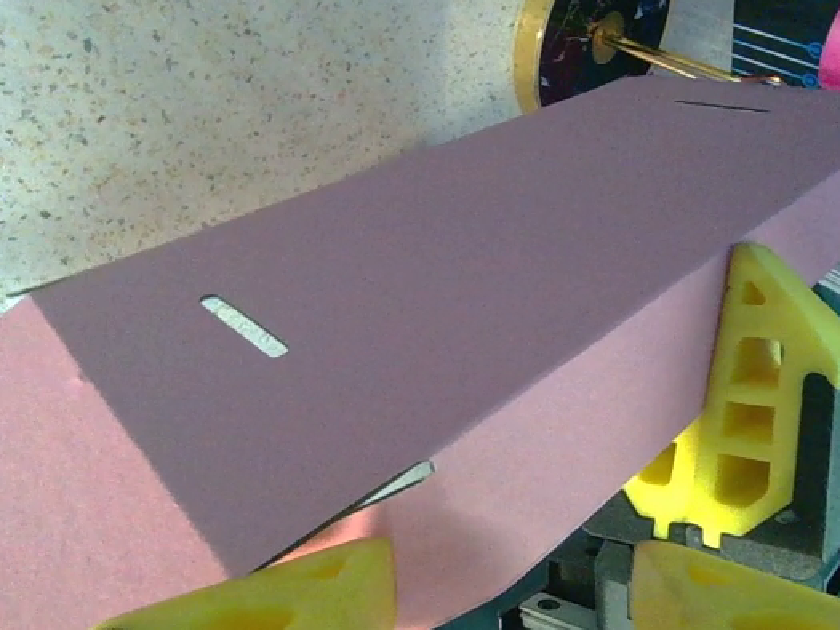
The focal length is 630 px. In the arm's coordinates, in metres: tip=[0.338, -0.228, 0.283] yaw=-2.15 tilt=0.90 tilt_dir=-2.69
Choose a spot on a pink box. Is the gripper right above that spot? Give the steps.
Pink box: at (474, 330)
Going straight down, the gripper lands at: (464, 527)
Error right in the picture ≈ 0.026 m
Error up in the picture ≈ 0.006 m
Picture right, in the arm's axes = (cos(yaw), sin(yaw)) = (cos(-2.15), sin(-2.15)) = (-0.547, -0.837)
Picture up, in the arm's axes = (-sin(yaw), cos(yaw)) = (0.837, -0.547)
Move = error right × picture right + error up × picture up = 0.026 × (-0.547, -0.837) + 0.006 × (0.837, -0.547) = (-0.009, -0.025) m
Goal = tip + move = (0.338, -0.228) + (-0.009, -0.025) = (0.329, -0.253) m
Length of the move = √((-0.009)² + (-0.025)²) = 0.027 m
Lined up (within 0.02 m)? 0.027 ≥ 0.02, so no
